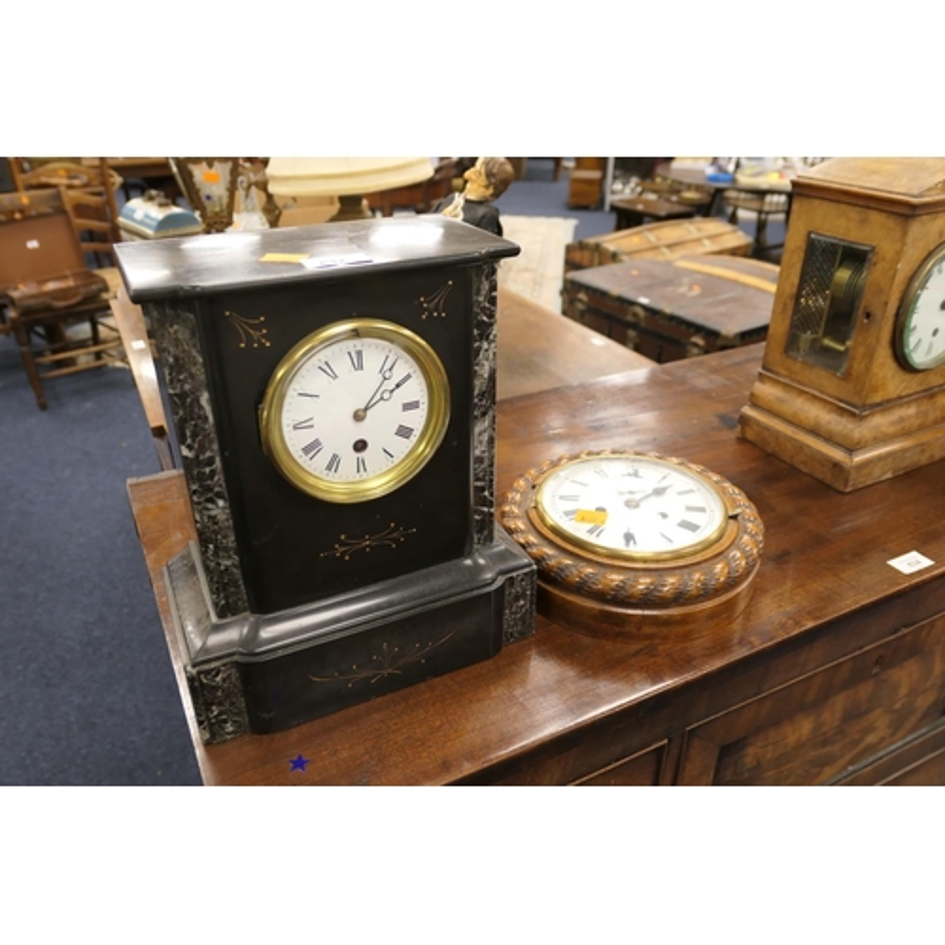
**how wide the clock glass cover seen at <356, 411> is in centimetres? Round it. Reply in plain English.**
Probably around 14 centimeters.

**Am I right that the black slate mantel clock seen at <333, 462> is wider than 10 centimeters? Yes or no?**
yes

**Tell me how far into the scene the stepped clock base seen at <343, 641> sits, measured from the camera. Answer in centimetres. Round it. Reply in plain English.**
I'd say 93 centimeters.

